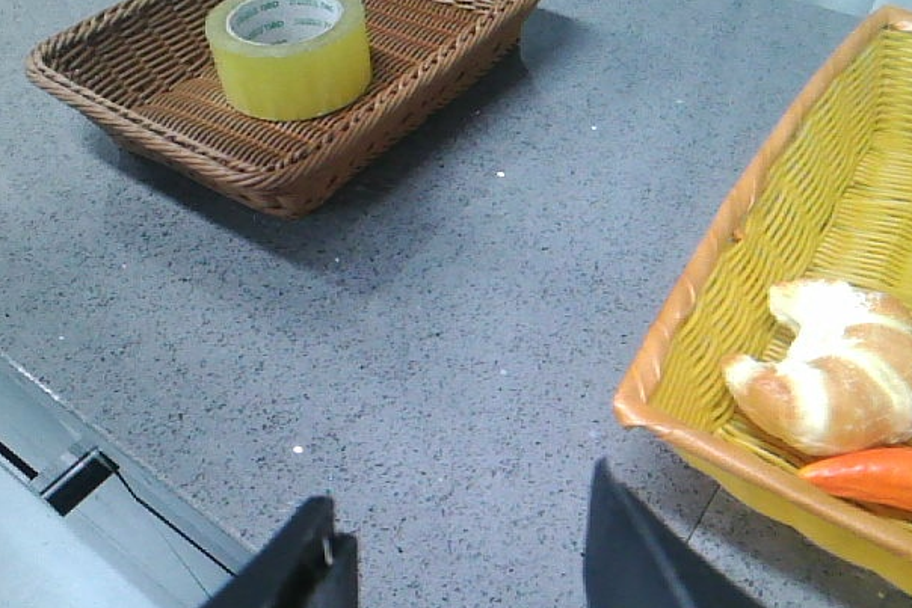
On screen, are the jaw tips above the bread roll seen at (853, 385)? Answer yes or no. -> no
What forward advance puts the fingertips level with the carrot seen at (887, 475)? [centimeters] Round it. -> 17
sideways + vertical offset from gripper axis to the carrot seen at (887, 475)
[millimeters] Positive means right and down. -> (173, 87)
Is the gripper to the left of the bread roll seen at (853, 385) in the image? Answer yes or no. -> yes
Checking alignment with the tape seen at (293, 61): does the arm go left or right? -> left
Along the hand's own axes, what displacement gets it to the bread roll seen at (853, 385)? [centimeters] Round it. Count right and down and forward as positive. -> (16, 6, 19)
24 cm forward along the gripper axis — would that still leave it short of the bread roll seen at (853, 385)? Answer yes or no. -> no
